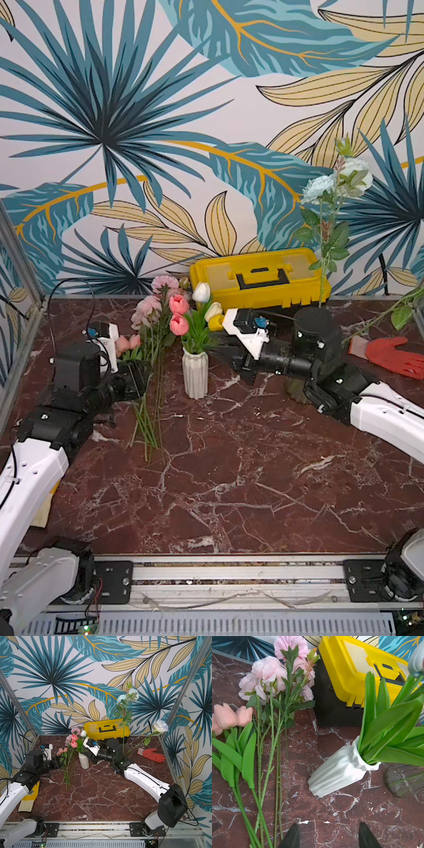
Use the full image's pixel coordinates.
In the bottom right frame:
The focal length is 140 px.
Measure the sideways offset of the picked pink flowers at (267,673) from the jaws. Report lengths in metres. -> left 0.124 metres
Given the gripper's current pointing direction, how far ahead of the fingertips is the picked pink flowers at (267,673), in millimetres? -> 264 millimetres
